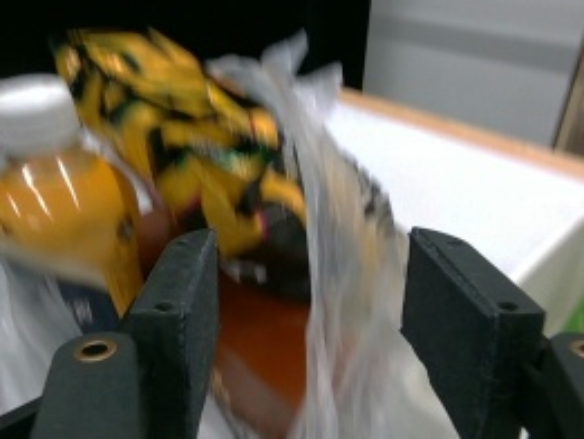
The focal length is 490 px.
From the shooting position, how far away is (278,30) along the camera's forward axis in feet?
5.106

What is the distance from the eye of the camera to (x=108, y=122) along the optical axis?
20.1 cm

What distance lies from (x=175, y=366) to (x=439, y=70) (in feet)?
5.434

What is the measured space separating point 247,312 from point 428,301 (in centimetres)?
12.8

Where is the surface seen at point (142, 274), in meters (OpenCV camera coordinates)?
(-0.070, 0.026, 0.222)

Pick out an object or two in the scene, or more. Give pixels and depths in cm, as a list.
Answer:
- packet (182, 135): 18.2 cm
- bottle (61, 216): 17.6 cm

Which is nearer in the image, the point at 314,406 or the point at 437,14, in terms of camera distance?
the point at 314,406

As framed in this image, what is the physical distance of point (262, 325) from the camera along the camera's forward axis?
0.207 metres

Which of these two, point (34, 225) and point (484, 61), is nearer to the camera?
point (34, 225)

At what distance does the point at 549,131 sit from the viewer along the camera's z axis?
1427 mm

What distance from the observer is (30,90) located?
0.171 metres

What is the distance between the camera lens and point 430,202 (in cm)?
41.8

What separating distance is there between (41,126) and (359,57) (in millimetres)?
1494

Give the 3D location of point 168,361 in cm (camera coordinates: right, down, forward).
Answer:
(-1.8, 2.1, 7.0)

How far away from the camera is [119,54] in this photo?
0.216 m

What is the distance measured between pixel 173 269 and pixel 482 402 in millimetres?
54

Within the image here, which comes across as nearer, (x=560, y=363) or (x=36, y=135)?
(x=560, y=363)

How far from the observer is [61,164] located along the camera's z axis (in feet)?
0.580
